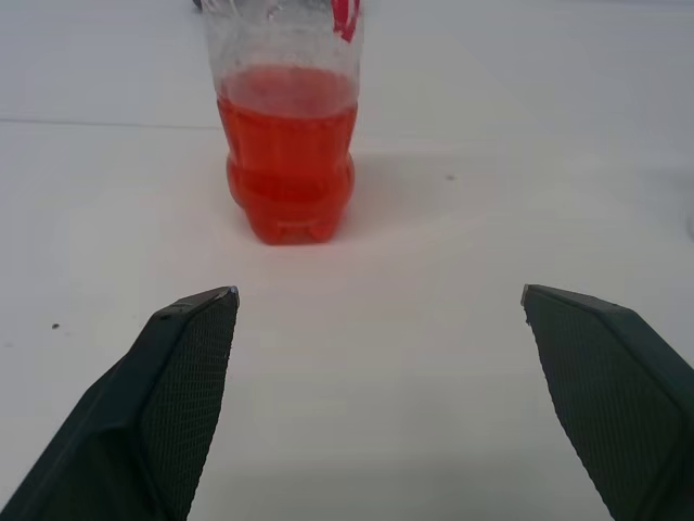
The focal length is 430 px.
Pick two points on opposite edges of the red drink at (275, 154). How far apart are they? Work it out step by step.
Real size ≈ 5.2 cm
Edge pixels: (230, 154), (348, 154)
Size in the image = 348 - 230 = 118 px
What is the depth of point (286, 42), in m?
0.147
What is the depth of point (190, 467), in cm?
7.3
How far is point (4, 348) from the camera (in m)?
0.160
